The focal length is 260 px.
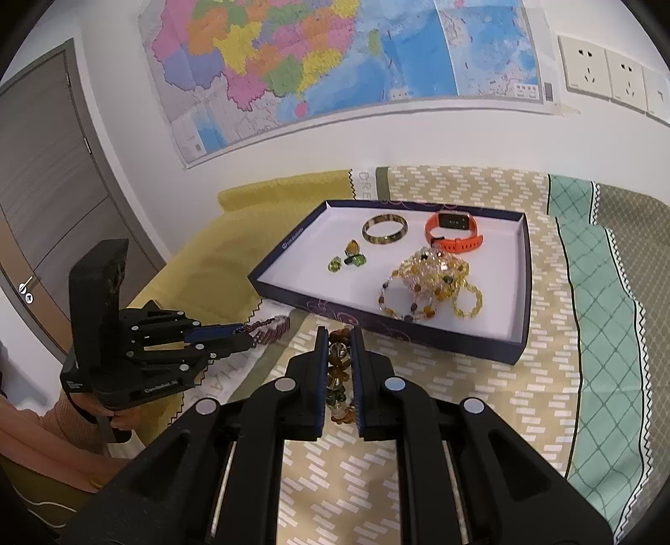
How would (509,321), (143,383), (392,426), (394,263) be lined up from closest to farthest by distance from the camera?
(392,426) → (143,383) → (509,321) → (394,263)

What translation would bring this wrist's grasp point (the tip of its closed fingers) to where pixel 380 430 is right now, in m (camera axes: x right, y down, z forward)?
(0.012, 0.012, -0.063)

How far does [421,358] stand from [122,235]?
155.7cm

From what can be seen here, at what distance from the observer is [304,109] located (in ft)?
1.34

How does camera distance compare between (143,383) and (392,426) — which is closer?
(392,426)

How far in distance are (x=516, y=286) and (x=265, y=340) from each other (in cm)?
25.7

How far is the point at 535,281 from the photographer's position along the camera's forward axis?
0.21 m

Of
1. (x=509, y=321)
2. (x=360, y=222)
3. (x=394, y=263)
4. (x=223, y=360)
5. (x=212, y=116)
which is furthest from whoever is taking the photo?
(x=212, y=116)

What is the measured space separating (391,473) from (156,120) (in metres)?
1.03

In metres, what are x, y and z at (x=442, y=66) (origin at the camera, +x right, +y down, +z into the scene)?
(0.150, -0.291, 0.260)

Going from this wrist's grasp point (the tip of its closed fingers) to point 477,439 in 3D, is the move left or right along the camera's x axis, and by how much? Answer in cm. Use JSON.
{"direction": "right", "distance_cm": 3.6}

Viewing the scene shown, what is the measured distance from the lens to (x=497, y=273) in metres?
0.23

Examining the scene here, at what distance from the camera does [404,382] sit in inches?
3.10

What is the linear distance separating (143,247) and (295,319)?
143.4 centimetres

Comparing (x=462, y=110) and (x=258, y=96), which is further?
(x=258, y=96)

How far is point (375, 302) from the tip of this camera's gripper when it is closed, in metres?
0.13

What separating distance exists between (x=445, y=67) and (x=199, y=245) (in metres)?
0.57

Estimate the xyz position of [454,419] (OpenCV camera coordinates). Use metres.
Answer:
(0.037, 0.047, 0.066)

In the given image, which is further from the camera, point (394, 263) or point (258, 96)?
point (258, 96)

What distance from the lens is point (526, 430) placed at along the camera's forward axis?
0.12 m

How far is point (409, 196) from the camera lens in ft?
1.34

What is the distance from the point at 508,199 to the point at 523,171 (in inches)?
2.08

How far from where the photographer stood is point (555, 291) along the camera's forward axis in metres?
0.19

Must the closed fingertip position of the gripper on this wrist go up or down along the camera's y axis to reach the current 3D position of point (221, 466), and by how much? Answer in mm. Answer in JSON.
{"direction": "down", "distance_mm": 22}

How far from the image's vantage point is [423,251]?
0.870ft

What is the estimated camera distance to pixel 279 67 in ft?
1.17

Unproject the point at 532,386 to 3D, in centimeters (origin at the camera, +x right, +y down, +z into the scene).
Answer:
(14.8, 8.9, 14.0)
